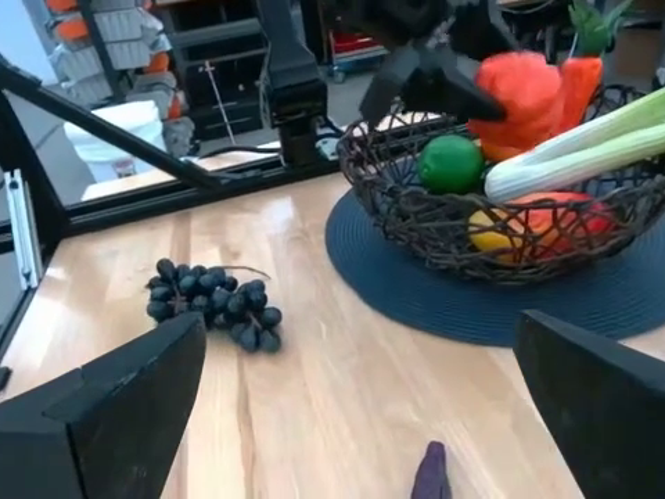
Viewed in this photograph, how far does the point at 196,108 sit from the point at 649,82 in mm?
3109

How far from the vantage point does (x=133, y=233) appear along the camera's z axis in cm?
58.4

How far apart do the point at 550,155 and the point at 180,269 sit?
0.37m

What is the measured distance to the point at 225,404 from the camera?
0.34 m

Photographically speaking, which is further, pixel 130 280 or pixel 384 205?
pixel 130 280

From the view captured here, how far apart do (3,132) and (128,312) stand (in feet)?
0.92

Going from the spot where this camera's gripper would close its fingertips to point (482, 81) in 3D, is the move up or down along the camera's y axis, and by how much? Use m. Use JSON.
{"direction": "up", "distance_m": 0.159}

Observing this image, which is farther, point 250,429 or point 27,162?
point 27,162

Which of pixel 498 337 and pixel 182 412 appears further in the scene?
pixel 498 337

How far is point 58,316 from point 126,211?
0.635ft

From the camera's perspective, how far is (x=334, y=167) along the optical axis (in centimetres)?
64.8

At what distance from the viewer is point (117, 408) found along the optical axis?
67mm

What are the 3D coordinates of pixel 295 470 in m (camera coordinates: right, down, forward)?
(-0.024, 0.143, 0.286)

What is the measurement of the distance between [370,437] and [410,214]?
16.8 cm

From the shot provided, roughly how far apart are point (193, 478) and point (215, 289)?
159mm

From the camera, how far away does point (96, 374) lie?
0.228 feet

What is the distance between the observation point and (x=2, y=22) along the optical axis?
3.80 meters

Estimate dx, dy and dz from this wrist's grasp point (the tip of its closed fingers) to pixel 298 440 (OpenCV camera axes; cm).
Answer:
(-3.0, 11.2, 19.5)

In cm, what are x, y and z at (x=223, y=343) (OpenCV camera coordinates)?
(-9.7, 8.3, 39.1)

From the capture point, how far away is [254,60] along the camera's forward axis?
11.430 feet

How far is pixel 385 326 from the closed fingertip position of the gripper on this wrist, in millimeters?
281

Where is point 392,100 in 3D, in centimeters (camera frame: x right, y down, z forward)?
(4.3, -10.8, 32.7)

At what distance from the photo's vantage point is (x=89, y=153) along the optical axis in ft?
6.62

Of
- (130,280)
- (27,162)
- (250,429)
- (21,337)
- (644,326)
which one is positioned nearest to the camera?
(250,429)

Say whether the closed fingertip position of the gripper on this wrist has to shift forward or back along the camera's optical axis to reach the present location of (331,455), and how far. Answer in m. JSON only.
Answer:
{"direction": "forward", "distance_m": 0.183}

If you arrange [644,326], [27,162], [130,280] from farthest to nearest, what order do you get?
1. [27,162]
2. [130,280]
3. [644,326]

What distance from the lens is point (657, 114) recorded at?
36.3 cm
